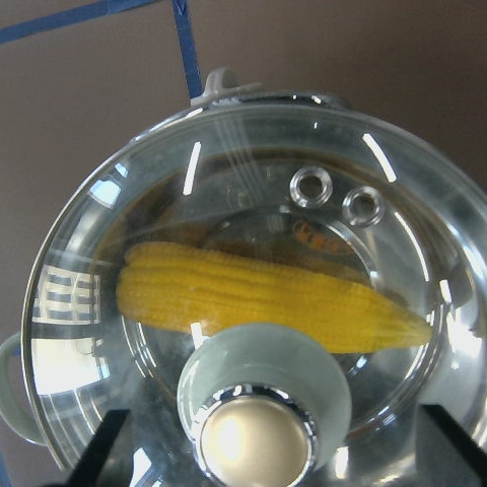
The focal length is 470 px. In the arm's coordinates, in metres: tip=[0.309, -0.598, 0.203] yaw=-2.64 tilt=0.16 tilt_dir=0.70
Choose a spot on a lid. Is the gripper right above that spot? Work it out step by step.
Lid: pixel (304, 185)
Going straight down, the gripper lands at: (271, 416)
Gap right in the image ~ 0.009 m
Gap up in the image ~ 0.077 m
Image right, in the arm's axes = (cos(yaw), sin(yaw)) = (cos(-2.64), sin(-2.64)) = (-0.877, -0.481)
Image up, in the arm's axes = (-sin(yaw), cos(yaw)) = (0.481, -0.877)
Move = gap right * image right + gap up * image up = 0.009 * (-0.877, -0.481) + 0.077 * (0.481, -0.877) = (0.029, -0.072) m
Goal = tip + move = (0.309, -0.598) + (0.029, -0.072) = (0.338, -0.670) m
Length of the move = sqrt(0.029**2 + (-0.072)**2) = 0.078 m
Lined up (within 0.02 m)? 0.078 >= 0.02, so no
